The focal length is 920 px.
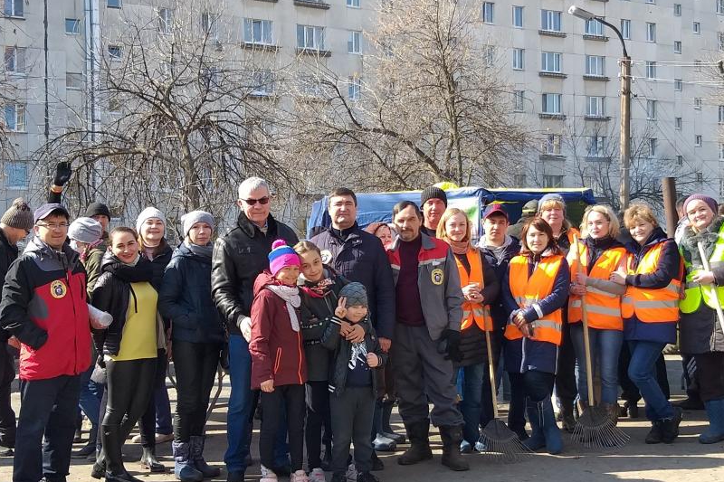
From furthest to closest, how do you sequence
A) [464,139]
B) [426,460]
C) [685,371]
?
[464,139], [685,371], [426,460]

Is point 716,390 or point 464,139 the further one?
point 464,139

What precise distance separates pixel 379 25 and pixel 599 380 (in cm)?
1800

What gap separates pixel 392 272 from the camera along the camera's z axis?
257 inches

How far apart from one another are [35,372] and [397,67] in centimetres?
1809

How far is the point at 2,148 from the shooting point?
48.4 feet

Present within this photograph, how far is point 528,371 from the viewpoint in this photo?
22.6ft

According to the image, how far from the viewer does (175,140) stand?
14.0m

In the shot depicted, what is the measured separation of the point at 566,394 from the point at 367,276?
2410 mm

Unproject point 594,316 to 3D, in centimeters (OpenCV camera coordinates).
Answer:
(185, 61, 729)

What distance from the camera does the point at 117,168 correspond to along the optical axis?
552 inches

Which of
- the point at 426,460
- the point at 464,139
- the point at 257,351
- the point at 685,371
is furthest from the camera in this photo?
the point at 464,139

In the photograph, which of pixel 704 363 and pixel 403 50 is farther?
pixel 403 50

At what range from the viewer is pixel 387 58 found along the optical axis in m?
23.7

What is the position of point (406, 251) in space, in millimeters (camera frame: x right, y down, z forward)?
(329, 80, 6721)

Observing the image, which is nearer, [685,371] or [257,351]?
[257,351]

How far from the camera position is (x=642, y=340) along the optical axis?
7164 millimetres

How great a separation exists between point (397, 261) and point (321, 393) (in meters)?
1.16

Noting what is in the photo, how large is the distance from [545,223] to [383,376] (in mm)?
1835

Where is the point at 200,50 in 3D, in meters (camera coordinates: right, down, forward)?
(-2.85, -3.37, 16.27)

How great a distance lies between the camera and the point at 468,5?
2561 centimetres

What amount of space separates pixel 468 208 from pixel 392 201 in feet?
5.68

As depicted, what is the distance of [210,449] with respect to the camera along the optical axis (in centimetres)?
755
